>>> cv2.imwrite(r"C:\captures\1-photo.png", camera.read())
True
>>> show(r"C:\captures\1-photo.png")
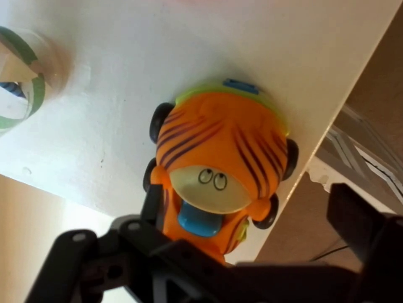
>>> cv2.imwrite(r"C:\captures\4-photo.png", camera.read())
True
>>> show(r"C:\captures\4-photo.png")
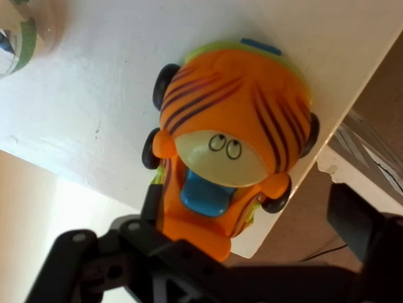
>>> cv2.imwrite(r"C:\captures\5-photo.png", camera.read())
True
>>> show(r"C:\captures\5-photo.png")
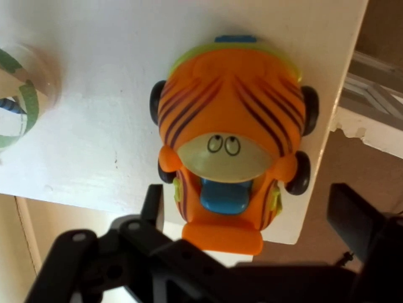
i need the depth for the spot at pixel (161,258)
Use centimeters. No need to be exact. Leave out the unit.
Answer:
9
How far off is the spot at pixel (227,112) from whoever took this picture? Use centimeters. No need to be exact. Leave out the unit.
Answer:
15
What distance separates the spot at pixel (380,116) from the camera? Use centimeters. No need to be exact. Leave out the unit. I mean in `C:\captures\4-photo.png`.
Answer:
123
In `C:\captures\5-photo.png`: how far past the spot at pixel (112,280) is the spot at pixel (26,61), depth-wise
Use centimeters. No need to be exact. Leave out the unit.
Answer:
8
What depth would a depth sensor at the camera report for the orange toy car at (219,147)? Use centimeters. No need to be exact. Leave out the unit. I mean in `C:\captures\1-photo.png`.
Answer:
17
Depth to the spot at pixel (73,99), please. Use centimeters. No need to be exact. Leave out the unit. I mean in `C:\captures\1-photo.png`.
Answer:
23
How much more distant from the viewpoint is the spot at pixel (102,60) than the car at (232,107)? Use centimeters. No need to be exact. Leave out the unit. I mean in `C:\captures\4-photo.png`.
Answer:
6
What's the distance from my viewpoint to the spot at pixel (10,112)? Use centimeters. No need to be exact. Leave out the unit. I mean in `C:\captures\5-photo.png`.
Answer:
21
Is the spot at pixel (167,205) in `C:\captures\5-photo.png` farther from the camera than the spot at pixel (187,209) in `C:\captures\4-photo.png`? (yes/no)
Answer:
Yes.
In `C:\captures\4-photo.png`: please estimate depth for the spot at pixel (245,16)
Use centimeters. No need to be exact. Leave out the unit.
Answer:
18
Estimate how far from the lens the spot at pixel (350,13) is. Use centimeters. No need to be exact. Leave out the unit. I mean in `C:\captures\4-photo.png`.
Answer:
17
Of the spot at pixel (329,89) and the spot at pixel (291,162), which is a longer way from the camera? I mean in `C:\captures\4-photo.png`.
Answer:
spot at pixel (329,89)
